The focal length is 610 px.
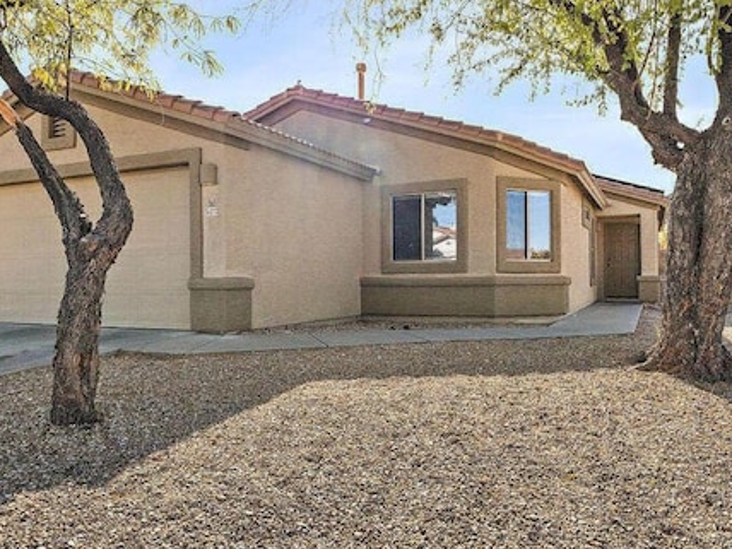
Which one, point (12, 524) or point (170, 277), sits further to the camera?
point (170, 277)

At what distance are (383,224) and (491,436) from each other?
30.3ft

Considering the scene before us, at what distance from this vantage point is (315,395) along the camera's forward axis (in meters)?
5.91

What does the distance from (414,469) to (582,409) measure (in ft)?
6.94

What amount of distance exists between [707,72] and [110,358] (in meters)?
8.29

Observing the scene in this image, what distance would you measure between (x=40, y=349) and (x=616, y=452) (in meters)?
7.97

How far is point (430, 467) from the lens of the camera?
3877 mm

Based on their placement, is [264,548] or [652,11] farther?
[652,11]

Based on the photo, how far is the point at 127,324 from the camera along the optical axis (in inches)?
446

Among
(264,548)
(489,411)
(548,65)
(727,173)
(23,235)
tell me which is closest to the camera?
(264,548)

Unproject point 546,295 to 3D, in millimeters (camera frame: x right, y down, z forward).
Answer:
(3811, 436, 12768)

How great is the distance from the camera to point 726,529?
116 inches

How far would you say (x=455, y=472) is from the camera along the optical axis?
3779 mm

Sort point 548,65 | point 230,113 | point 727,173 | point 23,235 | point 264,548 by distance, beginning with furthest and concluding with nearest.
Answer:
point 23,235 > point 230,113 > point 548,65 > point 727,173 > point 264,548

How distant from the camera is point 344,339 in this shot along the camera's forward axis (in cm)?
988

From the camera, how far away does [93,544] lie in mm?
2962

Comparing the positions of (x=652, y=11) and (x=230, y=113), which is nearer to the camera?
(x=652, y=11)

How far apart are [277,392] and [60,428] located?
1.96m

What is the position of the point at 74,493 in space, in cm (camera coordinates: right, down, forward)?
(-168, 127, 361)

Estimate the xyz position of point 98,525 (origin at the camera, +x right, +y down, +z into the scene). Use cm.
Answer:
(-136, 128, 316)

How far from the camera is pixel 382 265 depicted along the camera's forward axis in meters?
13.4

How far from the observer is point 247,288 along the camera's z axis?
10355mm

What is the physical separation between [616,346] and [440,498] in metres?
6.58
